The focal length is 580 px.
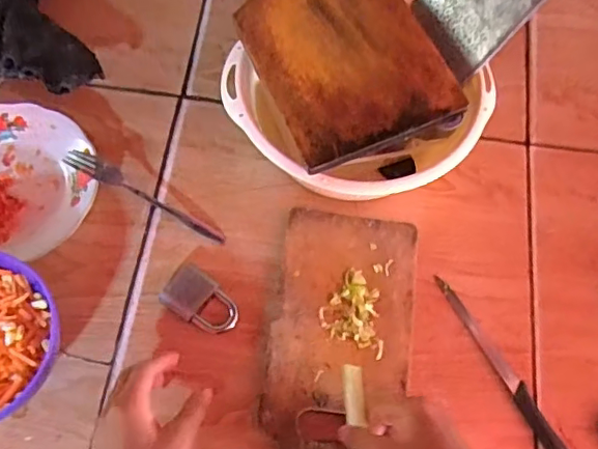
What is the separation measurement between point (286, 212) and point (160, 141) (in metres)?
0.168

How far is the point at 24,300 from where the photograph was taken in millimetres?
517

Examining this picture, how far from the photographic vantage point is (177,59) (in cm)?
69.7

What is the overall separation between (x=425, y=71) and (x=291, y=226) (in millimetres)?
198

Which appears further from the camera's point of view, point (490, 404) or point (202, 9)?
point (202, 9)

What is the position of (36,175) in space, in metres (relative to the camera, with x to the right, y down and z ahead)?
(-0.276, -0.050, 0.616)

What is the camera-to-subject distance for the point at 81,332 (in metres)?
0.553

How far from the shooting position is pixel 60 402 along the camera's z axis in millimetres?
532

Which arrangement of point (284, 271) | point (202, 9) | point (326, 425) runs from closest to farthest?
point (326, 425) < point (284, 271) < point (202, 9)

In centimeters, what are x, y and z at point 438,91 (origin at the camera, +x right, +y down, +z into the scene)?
(13.0, -12.2, 54.3)

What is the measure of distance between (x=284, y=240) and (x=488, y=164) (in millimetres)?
252

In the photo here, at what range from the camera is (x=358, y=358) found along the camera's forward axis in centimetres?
54.0

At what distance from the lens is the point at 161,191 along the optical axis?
62.1cm

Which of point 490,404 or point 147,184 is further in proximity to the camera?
point 147,184

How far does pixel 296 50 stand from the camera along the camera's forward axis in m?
0.563

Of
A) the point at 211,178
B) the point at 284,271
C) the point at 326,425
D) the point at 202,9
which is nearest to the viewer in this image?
the point at 326,425

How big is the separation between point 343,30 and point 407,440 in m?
0.382

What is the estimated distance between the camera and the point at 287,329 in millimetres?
547

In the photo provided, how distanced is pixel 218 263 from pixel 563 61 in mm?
489

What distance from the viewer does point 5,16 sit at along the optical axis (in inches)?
24.54

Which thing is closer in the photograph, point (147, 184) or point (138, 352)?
point (138, 352)

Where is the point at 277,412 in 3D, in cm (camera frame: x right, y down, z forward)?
(-1.9, 16.9, 51.4)

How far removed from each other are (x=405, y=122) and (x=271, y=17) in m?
0.172
